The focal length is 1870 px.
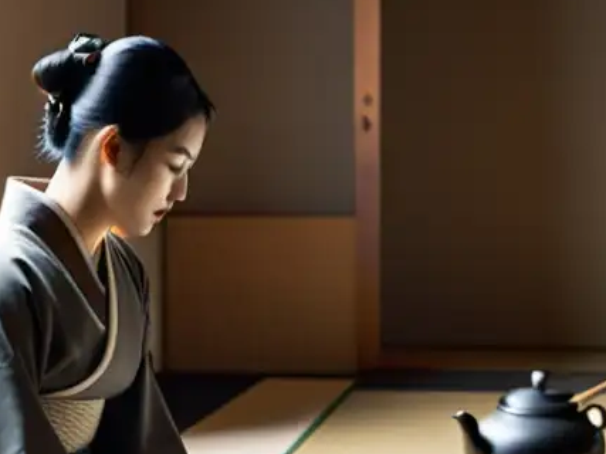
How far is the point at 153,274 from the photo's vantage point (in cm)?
686

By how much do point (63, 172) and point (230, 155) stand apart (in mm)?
3815

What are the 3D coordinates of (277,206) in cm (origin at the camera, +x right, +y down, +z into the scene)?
(-9, -8, 696)

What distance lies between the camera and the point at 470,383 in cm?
642

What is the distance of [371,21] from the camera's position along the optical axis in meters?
6.82

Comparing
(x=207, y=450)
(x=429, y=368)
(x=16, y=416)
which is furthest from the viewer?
(x=429, y=368)

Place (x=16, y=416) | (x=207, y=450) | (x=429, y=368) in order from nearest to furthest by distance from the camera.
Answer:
(x=16, y=416) → (x=207, y=450) → (x=429, y=368)

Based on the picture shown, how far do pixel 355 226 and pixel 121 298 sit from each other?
3650 mm

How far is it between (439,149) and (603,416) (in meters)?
3.22

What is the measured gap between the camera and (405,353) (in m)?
7.14

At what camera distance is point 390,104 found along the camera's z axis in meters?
7.67

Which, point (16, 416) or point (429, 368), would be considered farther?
point (429, 368)

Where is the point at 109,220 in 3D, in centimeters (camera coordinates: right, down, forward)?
(-32, -1, 317)

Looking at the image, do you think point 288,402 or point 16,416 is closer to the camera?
point 16,416

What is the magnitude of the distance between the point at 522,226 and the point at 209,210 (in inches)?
54.8

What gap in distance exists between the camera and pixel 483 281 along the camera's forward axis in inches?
300

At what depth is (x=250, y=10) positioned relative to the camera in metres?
6.95

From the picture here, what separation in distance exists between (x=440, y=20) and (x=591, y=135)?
0.77 metres

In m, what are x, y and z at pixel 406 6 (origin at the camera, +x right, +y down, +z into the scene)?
(0.42, -0.90, 7.61)

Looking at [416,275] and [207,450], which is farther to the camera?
[416,275]

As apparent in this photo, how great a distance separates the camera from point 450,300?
7642 mm

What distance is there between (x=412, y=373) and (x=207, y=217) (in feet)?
3.15

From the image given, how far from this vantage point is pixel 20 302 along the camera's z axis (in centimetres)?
300
